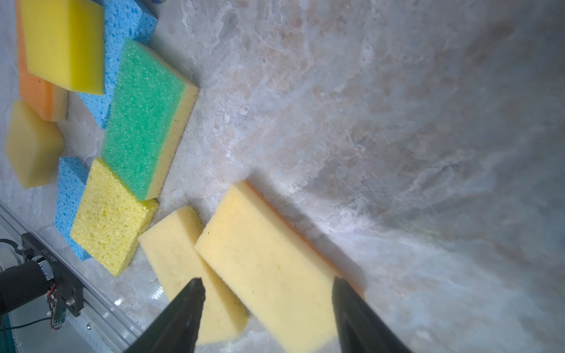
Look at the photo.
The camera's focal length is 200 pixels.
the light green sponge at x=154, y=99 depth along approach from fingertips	107 mm
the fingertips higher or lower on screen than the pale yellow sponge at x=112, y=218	lower
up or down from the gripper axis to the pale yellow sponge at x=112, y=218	down
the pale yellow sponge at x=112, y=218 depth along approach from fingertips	114 mm
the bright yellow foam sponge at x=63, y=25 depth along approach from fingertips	134 mm
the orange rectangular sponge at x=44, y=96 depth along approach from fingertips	191 mm
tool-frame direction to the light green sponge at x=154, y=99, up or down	up
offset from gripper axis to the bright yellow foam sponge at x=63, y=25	left: 161 mm, up: 119 mm
